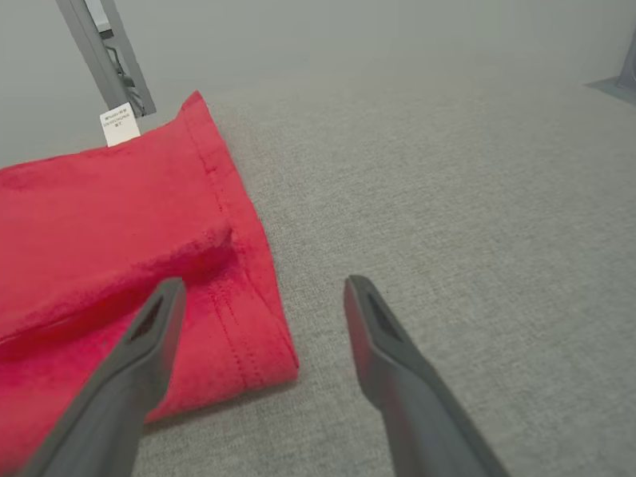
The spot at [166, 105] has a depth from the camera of 62.9 cm.
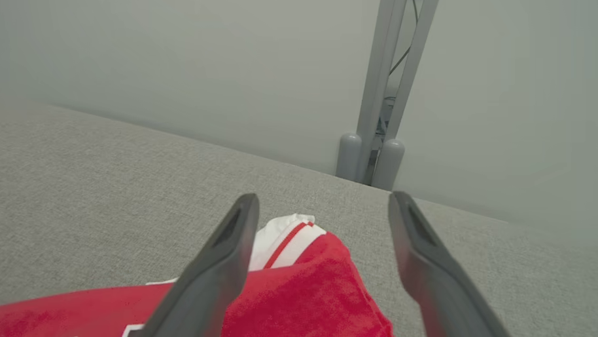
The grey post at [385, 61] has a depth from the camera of 47.1 cm.
